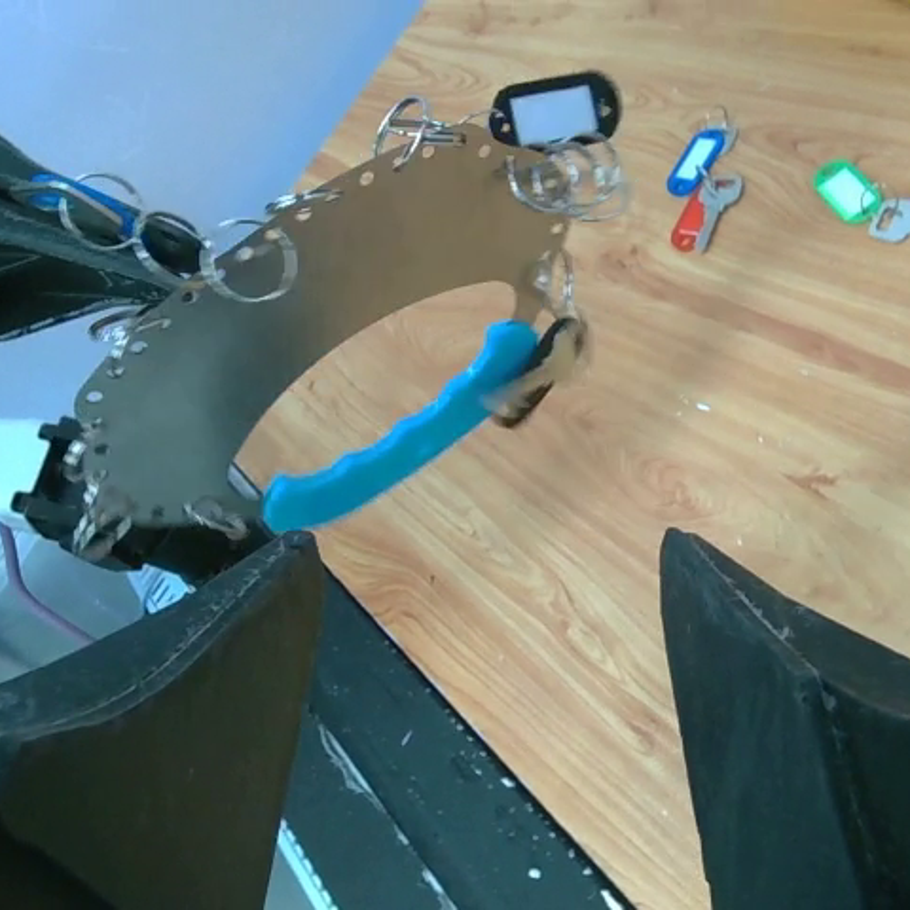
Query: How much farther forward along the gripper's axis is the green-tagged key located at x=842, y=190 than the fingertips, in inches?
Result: Approx. 12.0 inches.
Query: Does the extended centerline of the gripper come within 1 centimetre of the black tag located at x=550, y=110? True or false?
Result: False.
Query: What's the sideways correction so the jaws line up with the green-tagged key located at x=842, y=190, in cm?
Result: Right 19.4 centimetres.
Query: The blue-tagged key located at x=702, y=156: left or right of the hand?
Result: Right.
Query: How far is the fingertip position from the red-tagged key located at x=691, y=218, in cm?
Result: Approx. 39.3 centimetres.
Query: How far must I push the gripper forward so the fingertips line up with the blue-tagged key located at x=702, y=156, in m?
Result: Approx. 0.379 metres.
